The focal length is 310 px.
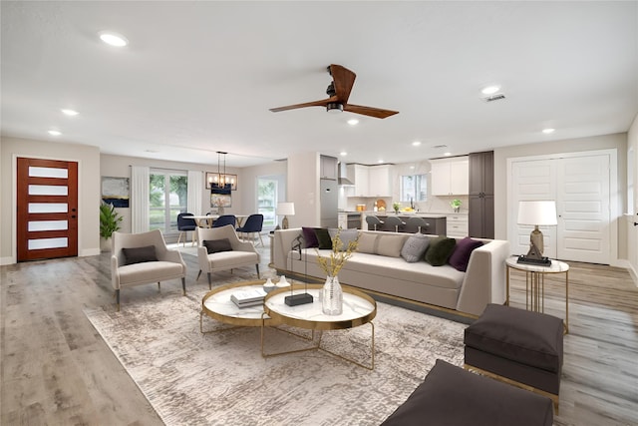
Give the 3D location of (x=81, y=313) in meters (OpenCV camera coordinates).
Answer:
(-2.58, 1.09, 3.34)

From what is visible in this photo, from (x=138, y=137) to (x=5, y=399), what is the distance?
4.99 metres

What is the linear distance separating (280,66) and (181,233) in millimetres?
7648

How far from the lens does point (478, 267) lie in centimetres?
295

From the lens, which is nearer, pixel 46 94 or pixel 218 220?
pixel 46 94

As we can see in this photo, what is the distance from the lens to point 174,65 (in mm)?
2816

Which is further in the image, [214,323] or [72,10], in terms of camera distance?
[214,323]

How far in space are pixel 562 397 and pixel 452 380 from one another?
1175 mm

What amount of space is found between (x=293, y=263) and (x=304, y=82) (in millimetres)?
2670

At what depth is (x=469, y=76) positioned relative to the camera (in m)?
3.02

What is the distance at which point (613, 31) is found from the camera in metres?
2.25

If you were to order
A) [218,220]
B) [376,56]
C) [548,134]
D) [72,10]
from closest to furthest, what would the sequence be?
[72,10] < [376,56] < [548,134] < [218,220]

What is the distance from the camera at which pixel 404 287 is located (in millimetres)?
3418

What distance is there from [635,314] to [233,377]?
4105 millimetres

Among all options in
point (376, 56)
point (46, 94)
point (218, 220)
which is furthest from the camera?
point (218, 220)

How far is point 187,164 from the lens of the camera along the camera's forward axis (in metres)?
9.77

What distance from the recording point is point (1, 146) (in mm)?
5957

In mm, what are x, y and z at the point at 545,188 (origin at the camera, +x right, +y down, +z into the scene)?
(4596, -505, 6230)

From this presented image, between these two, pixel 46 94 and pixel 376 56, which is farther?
pixel 46 94

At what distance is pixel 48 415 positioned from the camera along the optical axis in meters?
1.77

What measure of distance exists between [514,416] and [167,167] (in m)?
9.90

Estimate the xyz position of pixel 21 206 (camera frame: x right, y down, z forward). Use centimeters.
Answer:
(-595, -14, 615)

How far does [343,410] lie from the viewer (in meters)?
1.79
